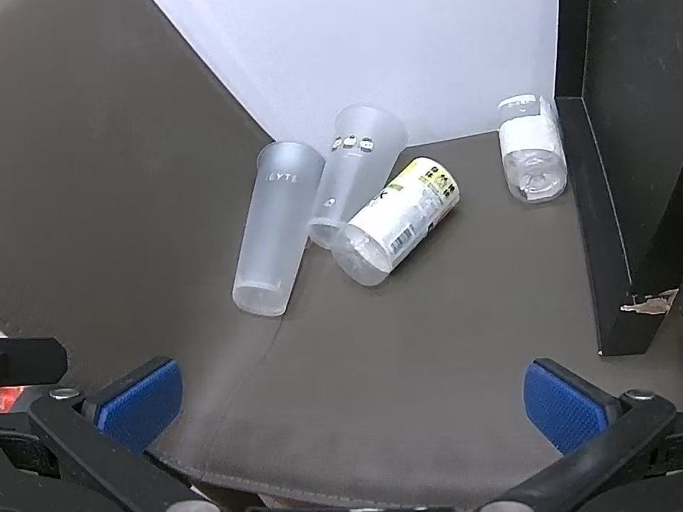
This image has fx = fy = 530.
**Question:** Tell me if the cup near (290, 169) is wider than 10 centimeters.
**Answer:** no

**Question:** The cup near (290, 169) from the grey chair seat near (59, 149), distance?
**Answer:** 25 centimeters

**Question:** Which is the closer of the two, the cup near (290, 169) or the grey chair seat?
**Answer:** the grey chair seat

